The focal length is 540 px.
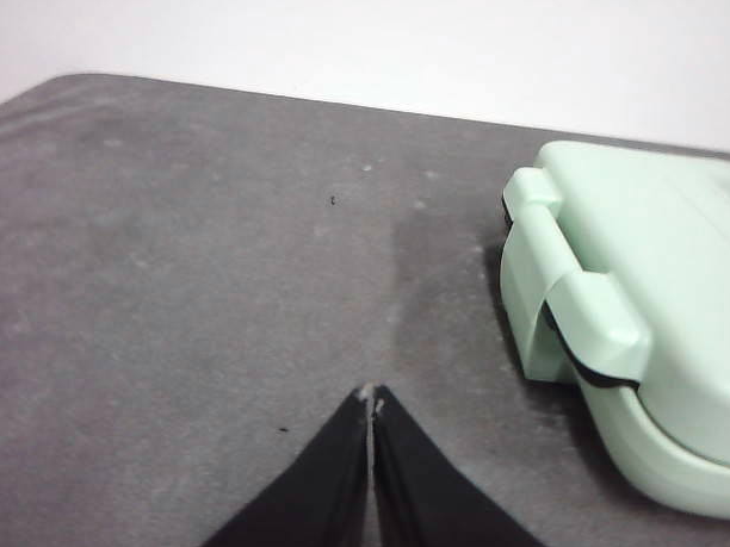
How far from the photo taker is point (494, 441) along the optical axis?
26.4 cm

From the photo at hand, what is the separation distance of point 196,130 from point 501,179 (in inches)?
12.28

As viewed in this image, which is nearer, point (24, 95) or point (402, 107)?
point (24, 95)

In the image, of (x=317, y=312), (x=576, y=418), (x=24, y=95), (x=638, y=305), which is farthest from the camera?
(x=24, y=95)

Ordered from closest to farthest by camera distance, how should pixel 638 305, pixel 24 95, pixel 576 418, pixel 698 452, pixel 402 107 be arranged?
pixel 698 452, pixel 638 305, pixel 576 418, pixel 24 95, pixel 402 107

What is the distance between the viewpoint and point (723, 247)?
269 mm

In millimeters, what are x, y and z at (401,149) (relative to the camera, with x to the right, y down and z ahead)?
(39, -133, 580)

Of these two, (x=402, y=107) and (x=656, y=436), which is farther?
(x=402, y=107)

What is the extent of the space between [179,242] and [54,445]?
0.563 ft

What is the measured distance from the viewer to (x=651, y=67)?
0.66m

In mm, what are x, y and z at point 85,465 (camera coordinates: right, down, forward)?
(-117, 80, 229)

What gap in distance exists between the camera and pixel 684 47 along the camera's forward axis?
25.24 inches

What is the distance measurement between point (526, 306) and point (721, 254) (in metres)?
0.09

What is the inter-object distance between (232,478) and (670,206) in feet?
0.89

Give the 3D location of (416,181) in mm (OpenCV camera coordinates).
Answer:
(49, -87, 514)

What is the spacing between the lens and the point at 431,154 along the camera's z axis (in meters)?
0.58

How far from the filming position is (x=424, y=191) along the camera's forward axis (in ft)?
1.63

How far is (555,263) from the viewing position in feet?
0.89

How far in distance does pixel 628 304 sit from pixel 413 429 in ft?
0.55

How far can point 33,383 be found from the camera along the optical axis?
0.26 m

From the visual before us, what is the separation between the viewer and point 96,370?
0.27m

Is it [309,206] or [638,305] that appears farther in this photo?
[309,206]

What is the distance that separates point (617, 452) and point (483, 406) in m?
0.07
